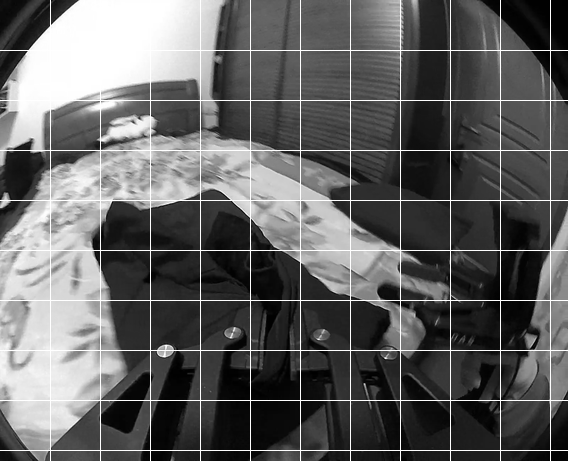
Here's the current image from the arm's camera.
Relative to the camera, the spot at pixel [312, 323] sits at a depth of 0.088 m.
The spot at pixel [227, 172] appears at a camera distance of 0.749 m.
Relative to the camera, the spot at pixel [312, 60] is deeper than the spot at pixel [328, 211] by 0.181 m.
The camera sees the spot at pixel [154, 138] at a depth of 1.231 m.
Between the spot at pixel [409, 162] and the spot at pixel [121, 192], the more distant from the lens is the spot at pixel [409, 162].
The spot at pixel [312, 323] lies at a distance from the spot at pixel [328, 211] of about 0.485 m.
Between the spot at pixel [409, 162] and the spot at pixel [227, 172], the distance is 0.687 m.
